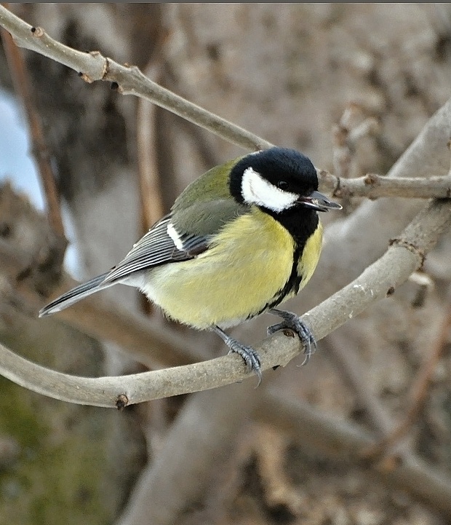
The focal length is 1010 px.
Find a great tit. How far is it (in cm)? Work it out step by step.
Location: (229, 247)
Edges: (39, 315), (323, 195)
Size in pixels = √((323 − 39)² + (315 − 195)²) = 308 px
Actual size ≈ 12.0 cm
Distance from the camera = focal length × actual size / size in pixels = 1010 × 12.0 / 308 = 39.4 cm
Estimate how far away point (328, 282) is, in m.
0.46
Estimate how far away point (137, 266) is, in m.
0.41
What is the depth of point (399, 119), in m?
0.52
